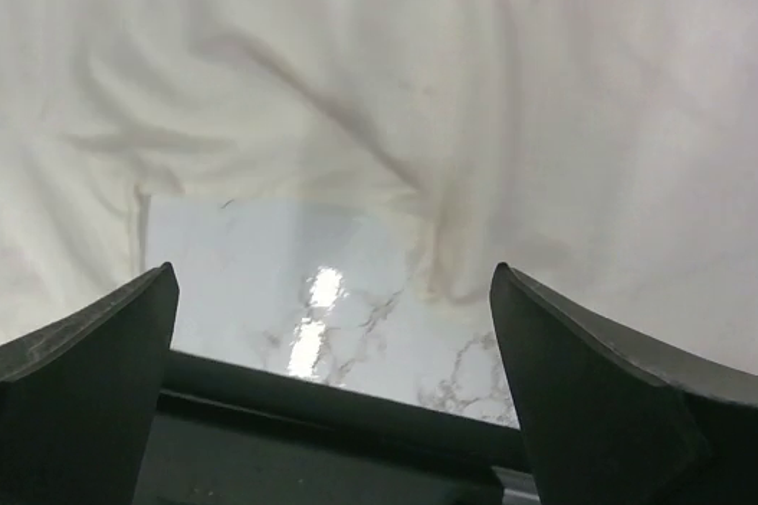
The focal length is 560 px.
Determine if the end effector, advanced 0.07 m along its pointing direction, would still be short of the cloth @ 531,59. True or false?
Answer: true
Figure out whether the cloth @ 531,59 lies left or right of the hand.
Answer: Confirmed: right.
